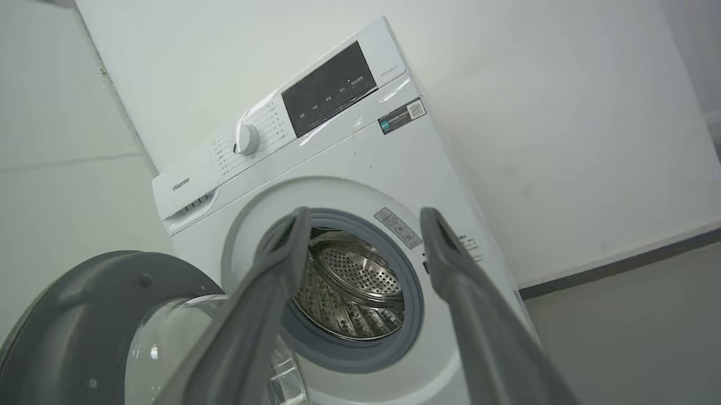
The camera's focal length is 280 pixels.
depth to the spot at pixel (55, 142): 973mm.
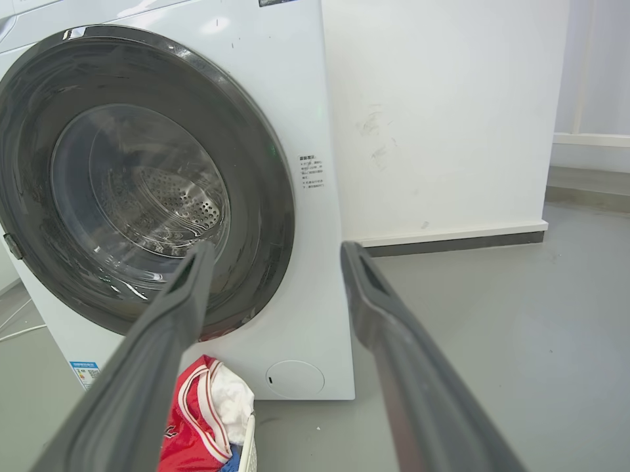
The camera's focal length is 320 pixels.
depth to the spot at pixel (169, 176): 506mm.
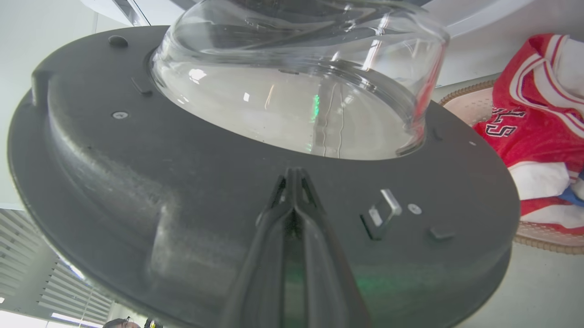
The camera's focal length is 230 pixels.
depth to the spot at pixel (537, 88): 299mm.
